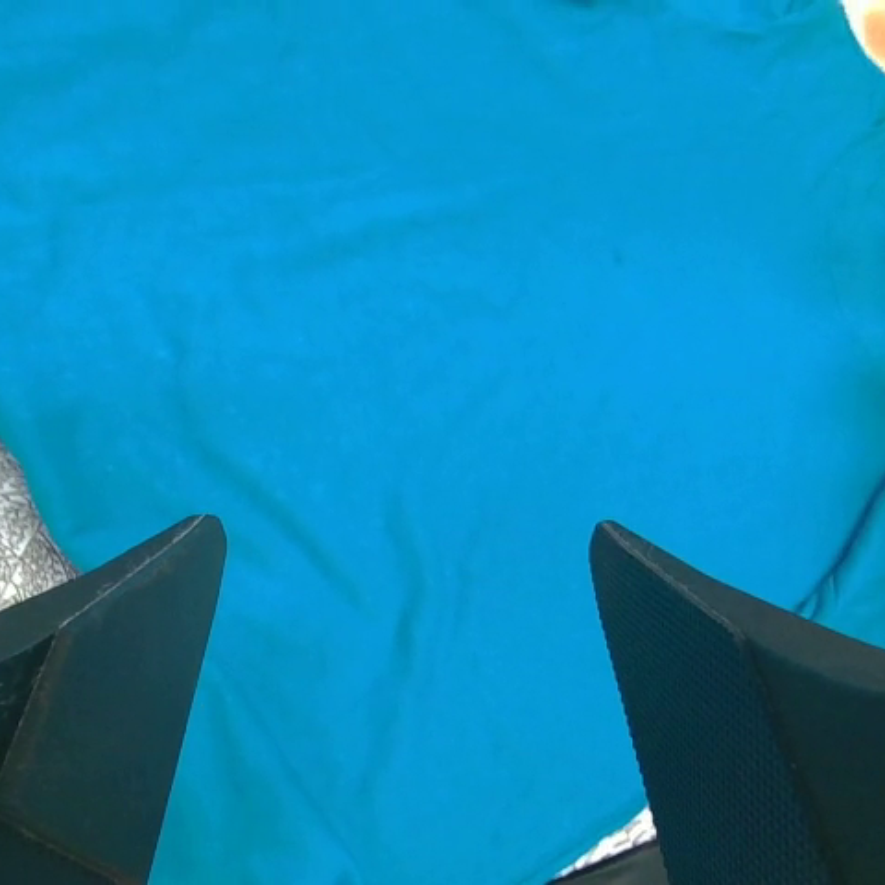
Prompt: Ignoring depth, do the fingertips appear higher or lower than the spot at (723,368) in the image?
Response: lower

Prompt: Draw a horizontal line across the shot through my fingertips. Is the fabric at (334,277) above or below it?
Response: above

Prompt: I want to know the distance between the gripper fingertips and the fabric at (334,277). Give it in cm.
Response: 19.4 centimetres

